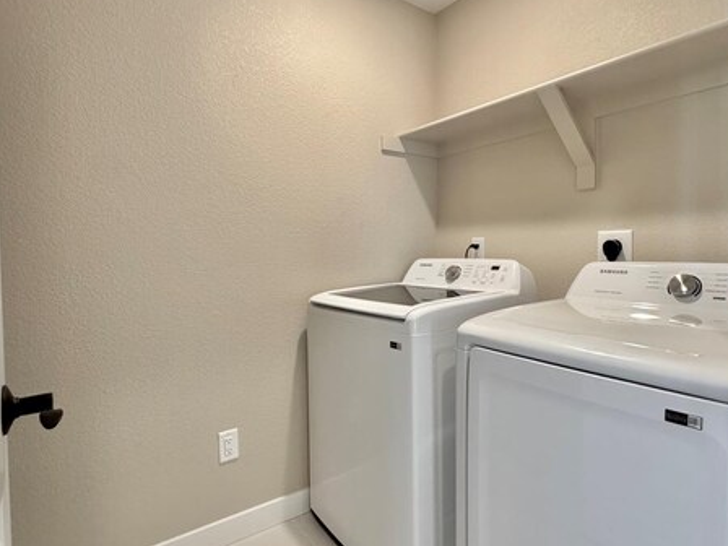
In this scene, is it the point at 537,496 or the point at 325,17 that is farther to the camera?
the point at 325,17

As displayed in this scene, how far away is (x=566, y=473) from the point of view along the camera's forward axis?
88cm

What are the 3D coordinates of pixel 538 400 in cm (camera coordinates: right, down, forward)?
(38, 28, 93)

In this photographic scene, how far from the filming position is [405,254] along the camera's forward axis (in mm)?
2164

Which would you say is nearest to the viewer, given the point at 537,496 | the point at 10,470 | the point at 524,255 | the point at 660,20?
the point at 537,496

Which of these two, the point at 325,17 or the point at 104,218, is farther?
the point at 325,17

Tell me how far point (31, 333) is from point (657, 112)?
209 cm

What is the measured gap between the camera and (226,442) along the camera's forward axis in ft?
5.33

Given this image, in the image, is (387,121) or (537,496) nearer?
(537,496)

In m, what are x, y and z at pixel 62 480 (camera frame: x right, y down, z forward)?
(-0.93, 0.65, 1.31)

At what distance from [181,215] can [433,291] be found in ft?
3.32

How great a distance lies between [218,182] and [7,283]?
2.32ft

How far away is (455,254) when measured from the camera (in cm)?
218

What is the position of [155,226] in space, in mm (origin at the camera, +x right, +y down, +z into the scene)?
(-707, -153, 1487)

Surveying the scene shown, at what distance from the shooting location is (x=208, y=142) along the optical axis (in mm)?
1593

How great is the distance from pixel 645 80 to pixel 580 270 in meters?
0.64

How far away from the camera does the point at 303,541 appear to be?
1647mm

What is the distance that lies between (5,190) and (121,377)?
0.64 meters

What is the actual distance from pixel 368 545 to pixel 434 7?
2.39 meters

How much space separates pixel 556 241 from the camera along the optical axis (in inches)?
69.3

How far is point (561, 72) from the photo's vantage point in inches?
69.1

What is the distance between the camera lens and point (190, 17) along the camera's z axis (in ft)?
5.14

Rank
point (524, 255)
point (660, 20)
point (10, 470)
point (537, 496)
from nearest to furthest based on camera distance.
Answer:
point (537, 496) < point (10, 470) < point (660, 20) < point (524, 255)
